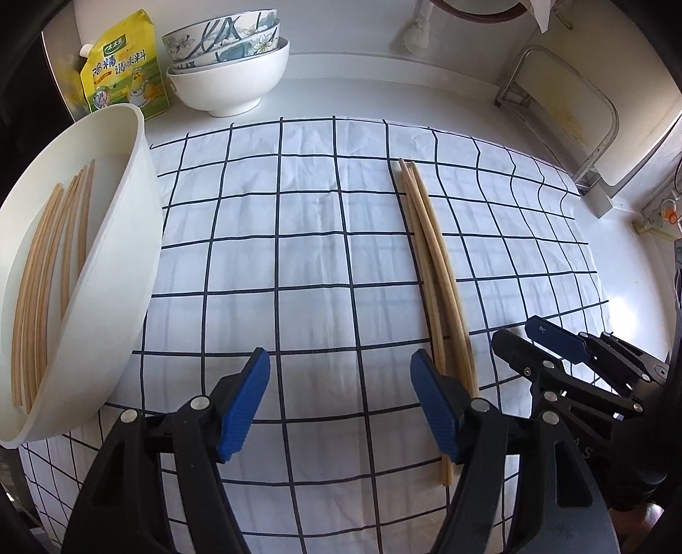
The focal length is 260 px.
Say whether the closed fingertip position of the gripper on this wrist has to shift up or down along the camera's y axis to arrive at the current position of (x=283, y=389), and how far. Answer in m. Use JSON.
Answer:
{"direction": "down", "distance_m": 0.023}

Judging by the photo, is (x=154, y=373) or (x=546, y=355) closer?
(x=546, y=355)

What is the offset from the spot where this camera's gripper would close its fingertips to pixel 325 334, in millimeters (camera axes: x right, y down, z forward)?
(-9, -7, 20)

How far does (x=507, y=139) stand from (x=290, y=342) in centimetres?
39.7

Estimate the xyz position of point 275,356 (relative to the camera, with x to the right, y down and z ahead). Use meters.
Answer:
(-0.037, 0.040, 0.142)

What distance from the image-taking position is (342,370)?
144mm

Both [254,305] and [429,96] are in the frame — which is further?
[429,96]

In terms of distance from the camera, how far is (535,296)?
17.9 cm

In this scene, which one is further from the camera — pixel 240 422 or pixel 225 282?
pixel 225 282

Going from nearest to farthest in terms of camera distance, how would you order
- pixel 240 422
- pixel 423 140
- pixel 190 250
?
pixel 240 422 < pixel 190 250 < pixel 423 140

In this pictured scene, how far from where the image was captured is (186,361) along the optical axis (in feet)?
0.439

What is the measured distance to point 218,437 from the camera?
2.52 inches

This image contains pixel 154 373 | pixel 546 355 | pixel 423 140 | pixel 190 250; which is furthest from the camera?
pixel 423 140

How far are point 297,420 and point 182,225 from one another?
0.520 ft

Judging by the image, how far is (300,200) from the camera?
0.186 m

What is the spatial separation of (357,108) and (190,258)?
0.247m

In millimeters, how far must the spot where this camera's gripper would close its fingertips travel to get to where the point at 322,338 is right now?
22

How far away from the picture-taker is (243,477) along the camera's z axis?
11.2 cm

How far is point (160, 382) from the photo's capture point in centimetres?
12.6

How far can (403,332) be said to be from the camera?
0.515ft

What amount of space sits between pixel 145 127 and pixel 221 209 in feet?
0.760

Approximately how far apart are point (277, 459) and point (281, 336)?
7.3 cm

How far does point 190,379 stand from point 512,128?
526 millimetres

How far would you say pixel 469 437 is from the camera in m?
0.063

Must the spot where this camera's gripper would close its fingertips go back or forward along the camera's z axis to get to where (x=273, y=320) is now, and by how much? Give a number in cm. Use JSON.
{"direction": "forward", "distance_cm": 2.0}

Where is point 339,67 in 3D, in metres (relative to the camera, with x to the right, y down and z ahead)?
(-0.001, -0.308, 0.273)

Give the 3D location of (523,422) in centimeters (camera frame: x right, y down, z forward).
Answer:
(6.4, 4.8, 6.5)
